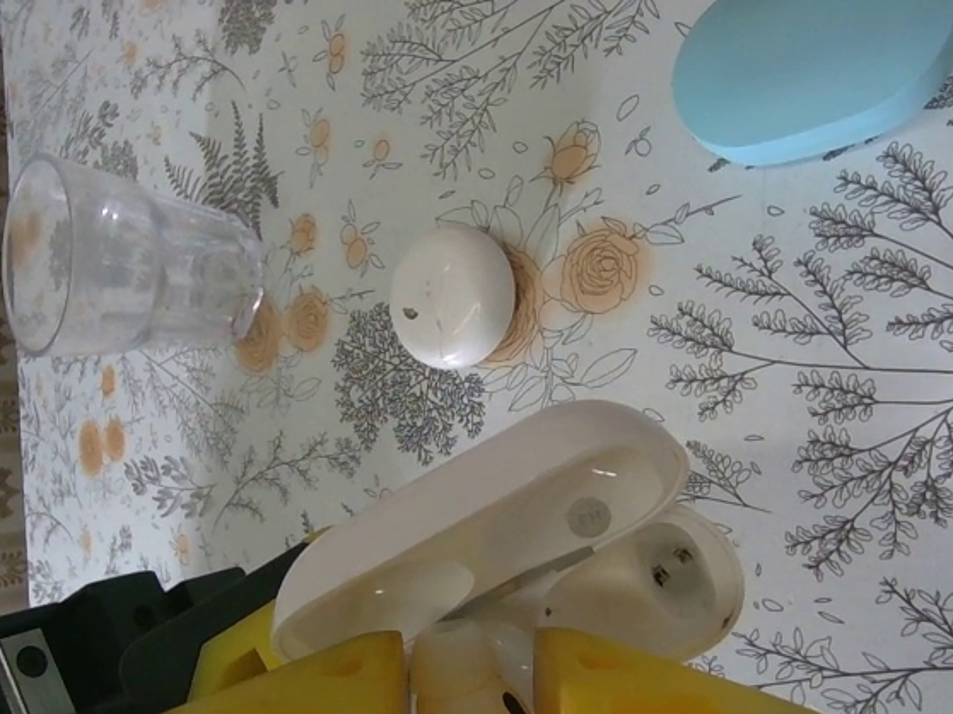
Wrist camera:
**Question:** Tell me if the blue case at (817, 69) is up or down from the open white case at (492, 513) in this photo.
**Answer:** up

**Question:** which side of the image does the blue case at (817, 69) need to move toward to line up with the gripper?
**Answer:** left

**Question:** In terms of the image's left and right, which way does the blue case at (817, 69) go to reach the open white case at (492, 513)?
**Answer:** left

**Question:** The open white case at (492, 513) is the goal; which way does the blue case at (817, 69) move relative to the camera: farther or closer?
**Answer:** closer

